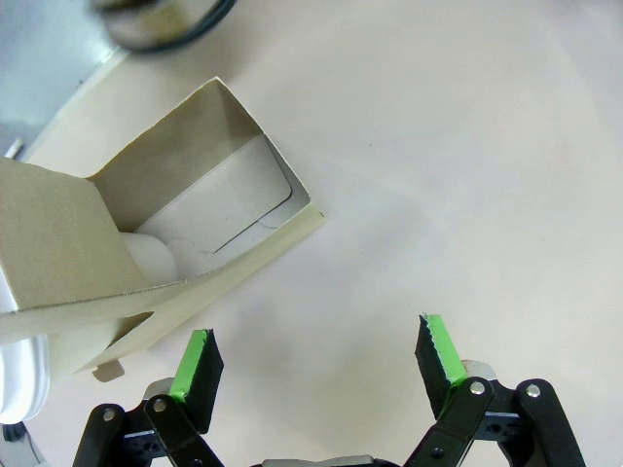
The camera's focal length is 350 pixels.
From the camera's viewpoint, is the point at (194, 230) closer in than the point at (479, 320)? Nope
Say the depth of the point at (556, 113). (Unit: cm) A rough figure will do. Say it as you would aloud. Twenty-two centimetres
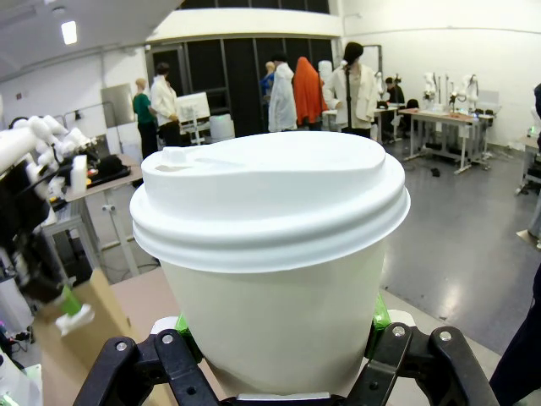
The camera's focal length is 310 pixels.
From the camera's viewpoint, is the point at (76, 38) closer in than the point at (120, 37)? Yep
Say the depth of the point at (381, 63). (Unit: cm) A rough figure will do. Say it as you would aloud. Six hundred forty centimetres
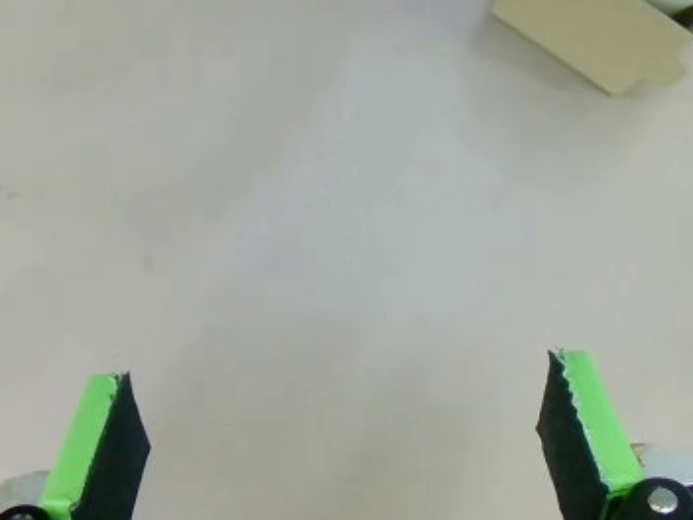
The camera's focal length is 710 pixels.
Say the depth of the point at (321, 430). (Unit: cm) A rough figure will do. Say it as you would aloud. Thirty-four centimetres
